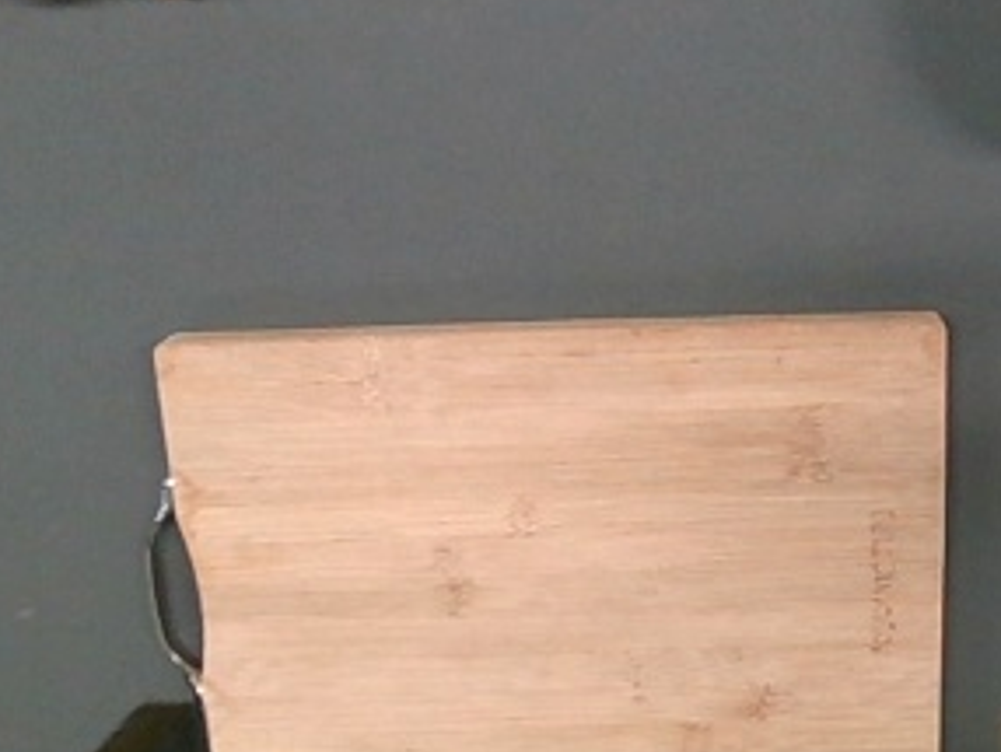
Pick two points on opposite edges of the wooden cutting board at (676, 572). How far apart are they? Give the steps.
Real size: about 32.4 cm
Edge pixels: (199, 585), (941, 565)
Size in pixels = sqrt((941 - 199)^2 + (585 - 565)^2) = 742 px
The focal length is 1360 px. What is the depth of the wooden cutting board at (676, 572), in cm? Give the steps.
Distance = focal length * real size / size in pixels = 1360 * 32.4 / 742 = 59.4 cm
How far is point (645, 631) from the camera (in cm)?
59.5
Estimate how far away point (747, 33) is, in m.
0.54
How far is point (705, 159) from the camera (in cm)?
55.7
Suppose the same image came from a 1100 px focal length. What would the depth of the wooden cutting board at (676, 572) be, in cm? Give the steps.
Distance = focal length * real size / size in pixels = 1100 * 32.4 / 742 = 48.0 cm
